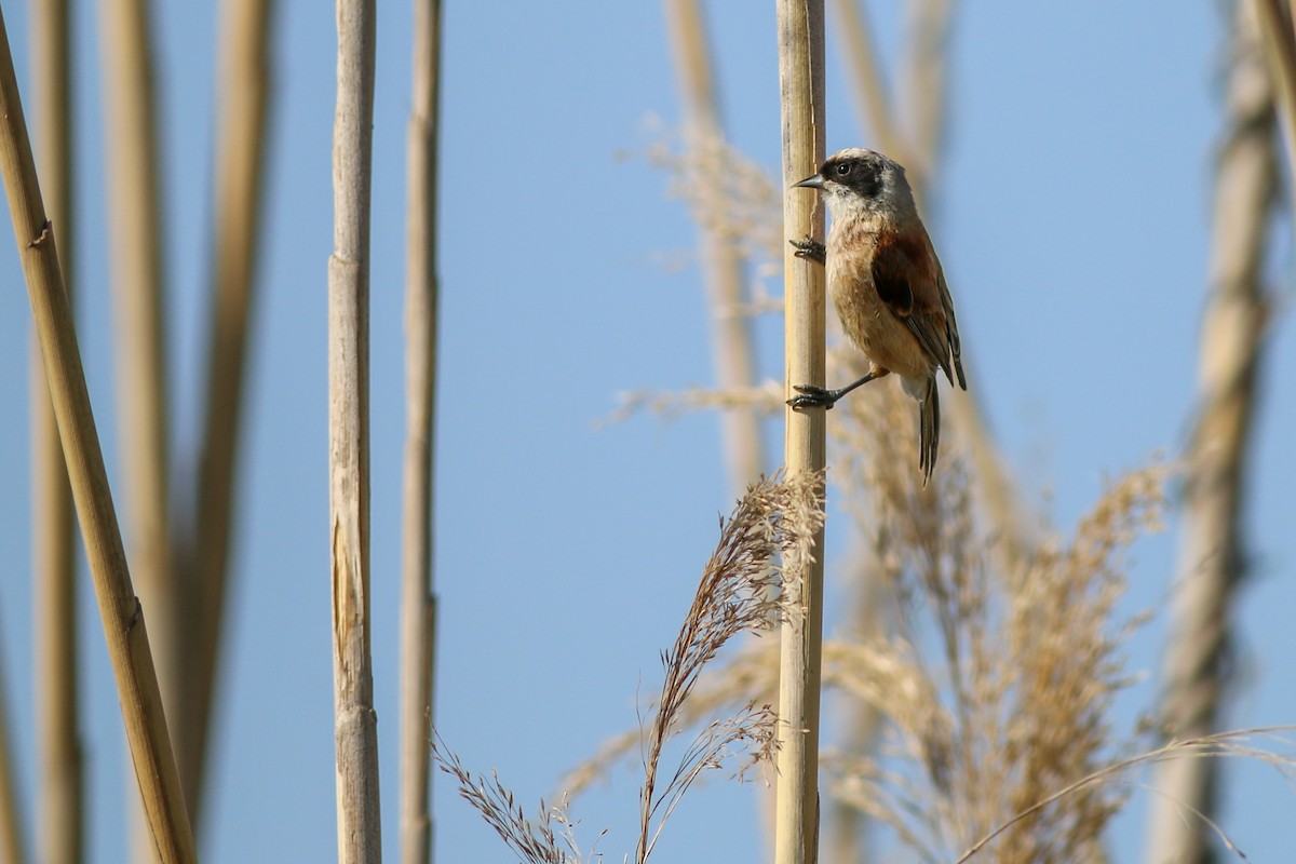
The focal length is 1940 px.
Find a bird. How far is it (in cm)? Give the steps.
Position in the image: (883, 285)
Edge pixels: (850, 148), (928, 480)
Size in pixels = √((928 − 850)² + (480 − 148)²) = 341 px
Physical size ≈ 9.8 cm
Depth = focal length × physical size ÷ size in pixels = 1940 × 9.8 ÷ 341 = 55.8 cm
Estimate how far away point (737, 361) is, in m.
0.65
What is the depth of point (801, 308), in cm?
41.4
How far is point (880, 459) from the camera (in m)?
0.58
